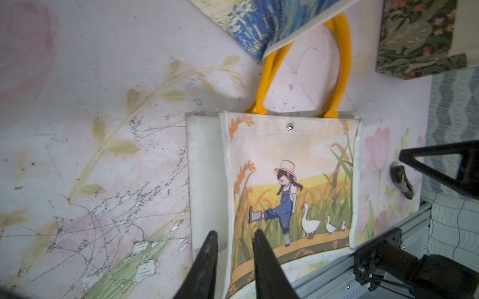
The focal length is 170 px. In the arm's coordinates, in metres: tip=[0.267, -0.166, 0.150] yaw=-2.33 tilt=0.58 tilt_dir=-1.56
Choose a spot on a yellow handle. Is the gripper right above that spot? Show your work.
Yellow handle: at (336, 24)
Going straight down, the gripper lands at: (191, 179)
Gap right in the picture ~ 0.229 m
Gap up in the picture ~ 0.218 m
Picture right, in the arm's axes = (cos(yaw), sin(yaw)) = (cos(-2.33), sin(-2.33)) = (-0.688, -0.725)
Picture up, in the arm's axes = (-sin(yaw), cos(yaw)) = (0.725, -0.688)
Move = gap right * picture right + gap up * picture up = 0.229 * (-0.688, -0.725) + 0.218 * (0.725, -0.688) = (0.000, -0.316) m
New position = tip + move = (0.267, -0.166) + (0.000, -0.316) = (0.267, -0.482) m
Length of the move = sqrt(0.000**2 + (-0.316)**2) = 0.316 m
Lined up (within 0.02 m)? 0.316 >= 0.02, so no
